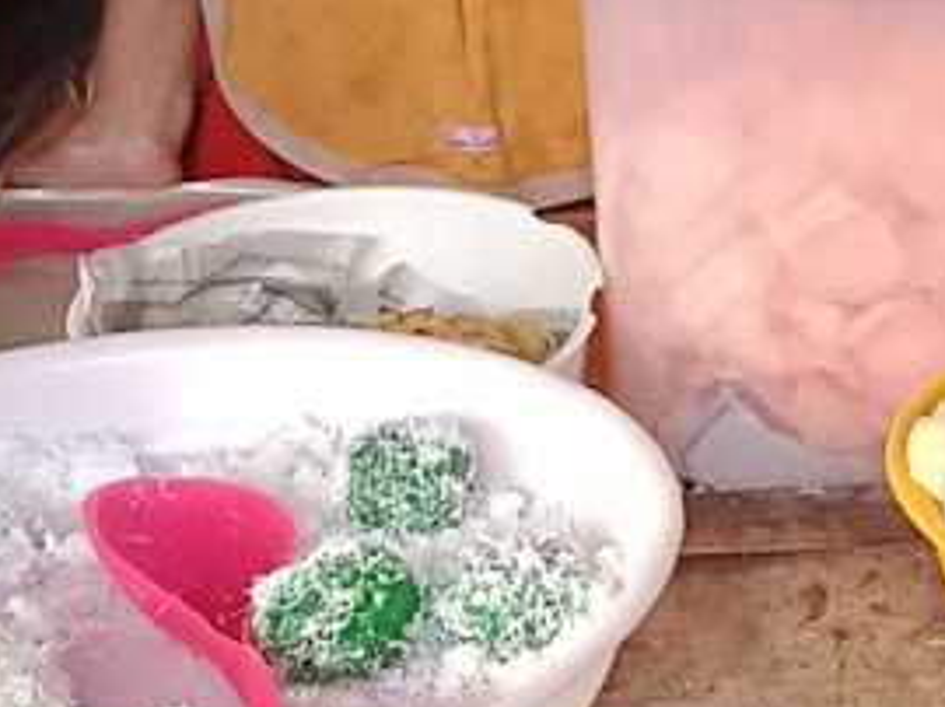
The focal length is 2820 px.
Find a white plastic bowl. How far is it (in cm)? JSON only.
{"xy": [435, 246], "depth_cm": 116.7}
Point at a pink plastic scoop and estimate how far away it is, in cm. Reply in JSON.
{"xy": [201, 579], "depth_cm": 93.6}
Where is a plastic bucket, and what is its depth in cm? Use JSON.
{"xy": [841, 134], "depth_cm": 100.1}
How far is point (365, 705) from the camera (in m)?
0.870
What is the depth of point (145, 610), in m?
0.911
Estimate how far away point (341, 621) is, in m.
0.881
